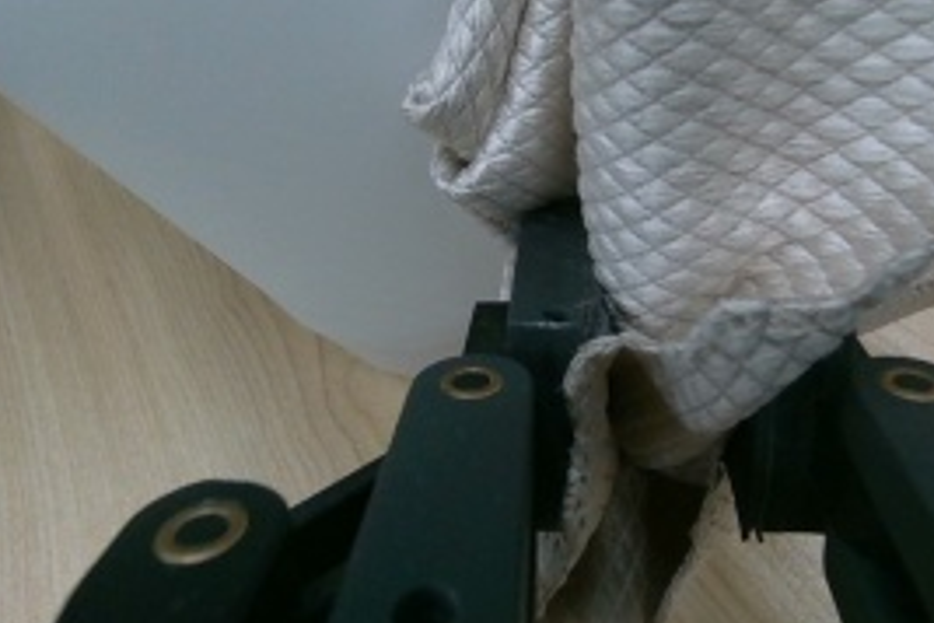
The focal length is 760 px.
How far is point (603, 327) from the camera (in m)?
0.08
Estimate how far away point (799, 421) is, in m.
0.08
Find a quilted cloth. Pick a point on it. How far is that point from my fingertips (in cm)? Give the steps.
Where the fingertips would meet: pixel (639, 257), depth ≈ 11.2 cm
Quilted cloth: pixel (778, 26), depth ≈ 5.8 cm
Ahead = object depth - fingertip depth = 5.8 - 11.2 = -5.4 cm
Right of the fingertips ≈ 0.6 cm
Down from the fingertips ≈ -2.1 cm
Total distance = √(ahead² + right² + down²) = √((-5.4)² + 0.6² + (-2.1)²) = 5.8 cm
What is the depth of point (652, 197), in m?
0.07
